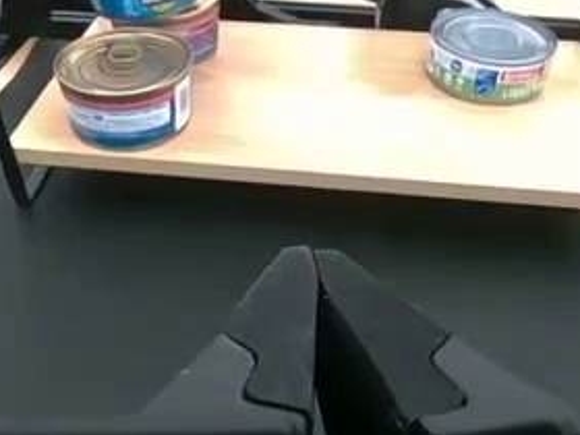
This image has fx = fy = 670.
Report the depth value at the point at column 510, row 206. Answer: roughly 0.453 m
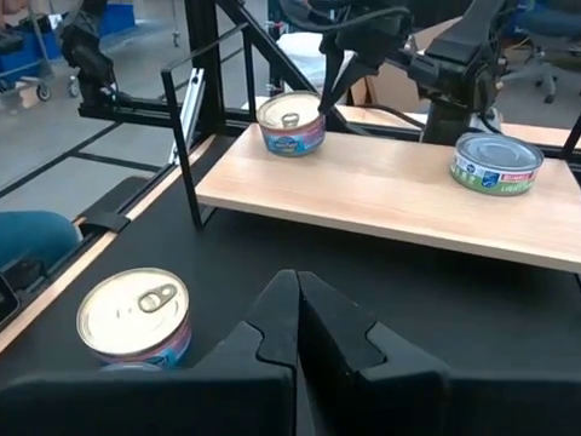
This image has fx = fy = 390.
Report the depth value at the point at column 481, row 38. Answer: roughly 0.481 m
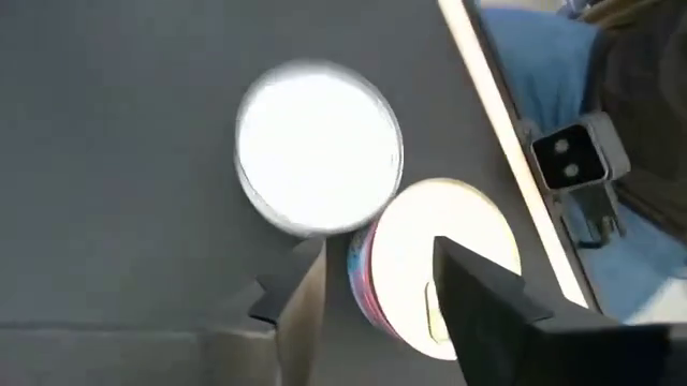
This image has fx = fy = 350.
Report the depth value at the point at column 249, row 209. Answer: roughly 0.193 m
